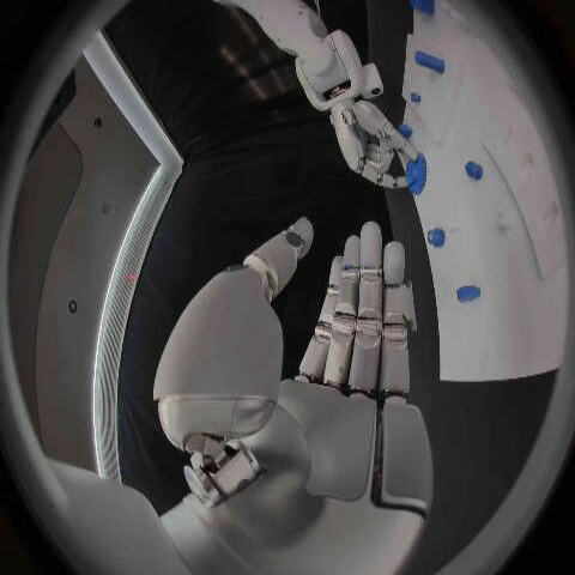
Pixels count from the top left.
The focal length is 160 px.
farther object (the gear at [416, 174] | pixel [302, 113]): pixel [302, 113]
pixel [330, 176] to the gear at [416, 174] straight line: 0.663 metres
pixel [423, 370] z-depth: 0.210 metres
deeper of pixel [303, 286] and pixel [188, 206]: pixel [188, 206]
